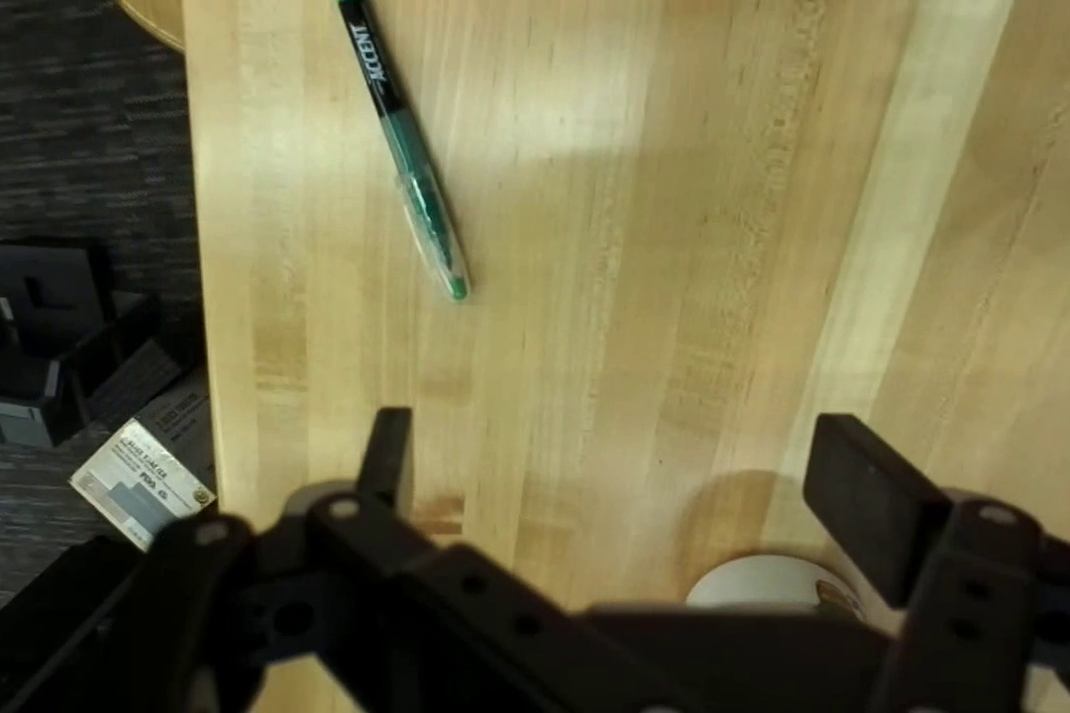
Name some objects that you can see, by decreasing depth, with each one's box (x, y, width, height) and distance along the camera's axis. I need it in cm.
white cardboard box: [70, 369, 146, 182], 128.6 cm
green highlighter pen: [339, 0, 131, 301], 28.3 cm

